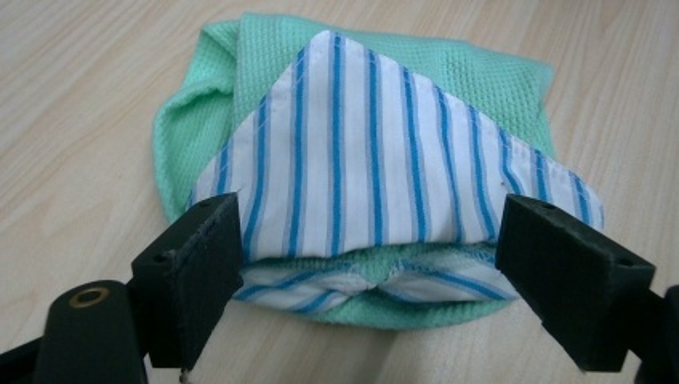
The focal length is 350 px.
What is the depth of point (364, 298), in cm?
11.9
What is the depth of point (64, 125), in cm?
15.5
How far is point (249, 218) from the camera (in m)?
0.119
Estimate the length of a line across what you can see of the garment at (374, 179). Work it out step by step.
True size ~ 18.3 cm
Edge pixels: (155, 147), (599, 212)
Apparent size = sqrt((599 - 155)**2 + (212 - 147)**2) = 449 px
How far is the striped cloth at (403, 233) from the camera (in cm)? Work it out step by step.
True size ~ 11.6 cm
Edge pixels: (240, 126), (502, 299)
Apparent size = sqrt((502 - 240)**2 + (299 - 126)**2) = 314 px
Depth = focal length * true size / apparent size = 350 * 11.6 / 314 = 12.9 cm
